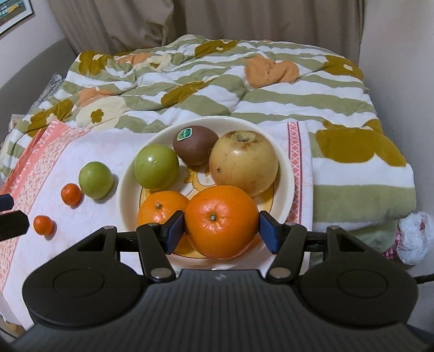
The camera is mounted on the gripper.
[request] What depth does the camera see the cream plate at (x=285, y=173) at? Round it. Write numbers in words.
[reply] twenty-one centimetres
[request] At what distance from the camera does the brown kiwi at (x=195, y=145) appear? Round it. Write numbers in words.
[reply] twenty-three centimetres
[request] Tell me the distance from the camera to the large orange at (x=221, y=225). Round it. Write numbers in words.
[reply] twelve centimetres
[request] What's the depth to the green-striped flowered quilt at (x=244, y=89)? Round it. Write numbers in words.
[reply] sixty-seven centimetres
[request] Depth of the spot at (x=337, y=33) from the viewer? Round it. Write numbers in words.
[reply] eighty-nine centimetres
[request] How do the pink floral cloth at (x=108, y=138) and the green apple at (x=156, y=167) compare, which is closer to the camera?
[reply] the green apple
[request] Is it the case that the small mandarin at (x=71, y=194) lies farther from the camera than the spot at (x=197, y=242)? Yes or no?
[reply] yes
